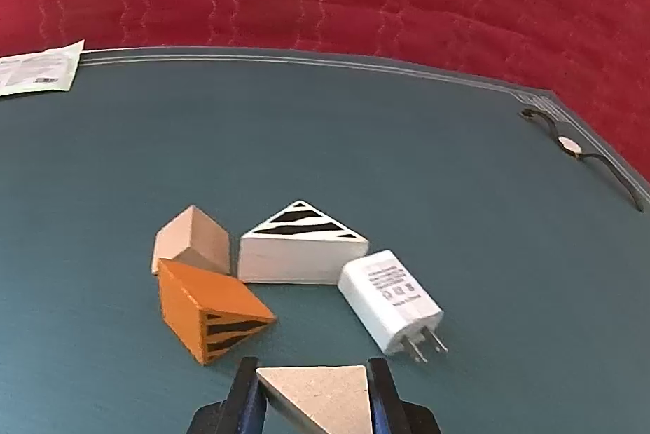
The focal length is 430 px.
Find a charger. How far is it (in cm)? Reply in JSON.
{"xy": [398, 313], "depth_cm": 18.2}
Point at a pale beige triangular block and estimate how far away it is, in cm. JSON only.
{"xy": [324, 402], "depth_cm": 10.0}
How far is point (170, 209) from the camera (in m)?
0.24
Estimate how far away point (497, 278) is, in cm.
24.3
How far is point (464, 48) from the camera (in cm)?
49.6
